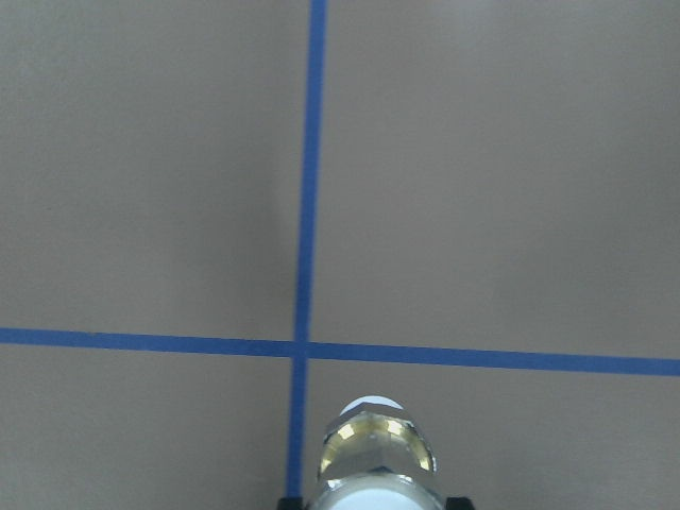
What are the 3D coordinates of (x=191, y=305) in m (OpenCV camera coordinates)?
(-0.091, 0.030, 0.303)

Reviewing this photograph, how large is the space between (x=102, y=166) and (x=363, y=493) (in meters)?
0.257

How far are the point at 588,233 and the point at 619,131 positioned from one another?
0.061 metres

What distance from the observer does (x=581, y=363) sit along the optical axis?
290mm

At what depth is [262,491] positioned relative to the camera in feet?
0.999

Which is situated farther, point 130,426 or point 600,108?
point 130,426

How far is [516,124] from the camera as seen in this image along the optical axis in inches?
11.33

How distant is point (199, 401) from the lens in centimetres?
30.5

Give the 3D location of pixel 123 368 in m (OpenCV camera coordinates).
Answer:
(-0.135, 0.069, 0.307)

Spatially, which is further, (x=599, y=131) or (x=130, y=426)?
(x=130, y=426)

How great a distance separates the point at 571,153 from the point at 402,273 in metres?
0.120

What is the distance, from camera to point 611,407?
29.0cm

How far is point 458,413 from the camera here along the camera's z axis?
29.5 centimetres

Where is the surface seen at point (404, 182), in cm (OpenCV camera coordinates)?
(3.8, -4.5, 29.3)

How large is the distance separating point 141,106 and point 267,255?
0.391 feet

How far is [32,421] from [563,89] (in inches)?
15.12

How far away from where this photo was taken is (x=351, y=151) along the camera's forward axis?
29.4 centimetres

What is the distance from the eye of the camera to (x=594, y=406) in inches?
11.42

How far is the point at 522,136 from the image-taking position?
0.288 meters

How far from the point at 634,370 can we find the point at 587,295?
0.052 m
